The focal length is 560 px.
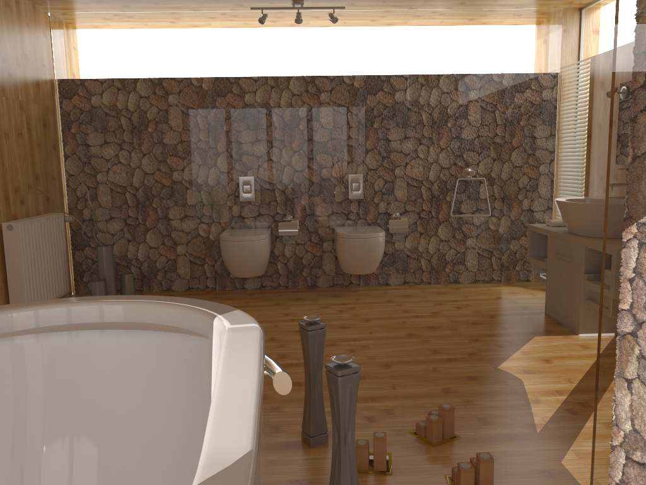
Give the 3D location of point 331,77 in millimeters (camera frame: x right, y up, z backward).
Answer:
(67, 1302, -4416)

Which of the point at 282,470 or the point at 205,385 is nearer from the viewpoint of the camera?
the point at 205,385

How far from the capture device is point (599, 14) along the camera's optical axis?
4.17 m

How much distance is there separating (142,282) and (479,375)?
2.93 m

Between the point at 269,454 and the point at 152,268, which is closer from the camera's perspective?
the point at 269,454

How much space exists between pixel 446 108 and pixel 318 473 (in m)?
3.34

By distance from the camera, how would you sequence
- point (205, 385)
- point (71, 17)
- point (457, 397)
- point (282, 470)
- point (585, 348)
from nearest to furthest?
point (205, 385) → point (282, 470) → point (457, 397) → point (585, 348) → point (71, 17)

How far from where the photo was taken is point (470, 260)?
15.3 feet

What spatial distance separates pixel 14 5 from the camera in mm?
3758

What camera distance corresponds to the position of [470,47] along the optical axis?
14.5 feet

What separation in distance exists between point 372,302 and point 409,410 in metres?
1.81

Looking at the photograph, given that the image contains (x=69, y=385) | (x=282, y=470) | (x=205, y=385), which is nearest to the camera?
(x=205, y=385)

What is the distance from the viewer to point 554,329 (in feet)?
11.2

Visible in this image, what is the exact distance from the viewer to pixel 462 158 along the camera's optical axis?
4.55 m

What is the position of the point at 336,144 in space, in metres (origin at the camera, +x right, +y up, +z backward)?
(0.11, 0.79, -4.49)

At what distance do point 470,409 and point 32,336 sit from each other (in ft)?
5.61

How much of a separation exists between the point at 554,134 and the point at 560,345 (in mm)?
2103

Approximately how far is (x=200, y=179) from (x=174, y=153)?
291mm

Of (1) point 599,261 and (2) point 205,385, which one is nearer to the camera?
(2) point 205,385

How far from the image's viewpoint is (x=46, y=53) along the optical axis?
13.8 feet

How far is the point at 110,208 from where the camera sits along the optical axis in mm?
4489

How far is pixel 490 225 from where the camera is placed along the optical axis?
4.63m

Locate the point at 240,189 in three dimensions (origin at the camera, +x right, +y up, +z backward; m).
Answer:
(-0.67, 0.43, -4.50)
